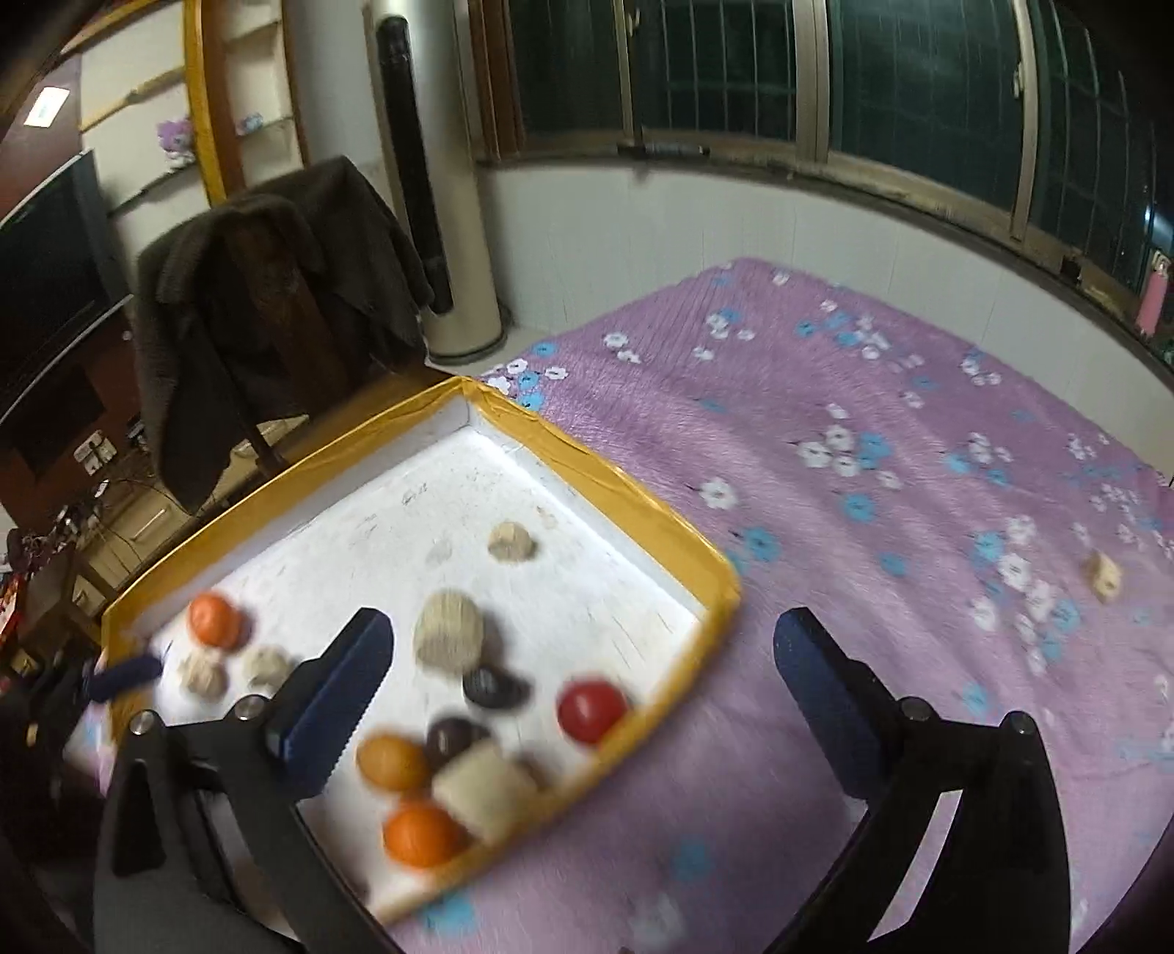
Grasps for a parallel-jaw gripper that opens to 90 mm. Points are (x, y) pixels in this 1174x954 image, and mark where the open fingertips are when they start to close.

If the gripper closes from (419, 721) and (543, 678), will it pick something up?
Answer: No

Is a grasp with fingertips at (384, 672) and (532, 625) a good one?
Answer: Yes

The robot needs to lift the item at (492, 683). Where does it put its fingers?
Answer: [[413, 675], [506, 634]]

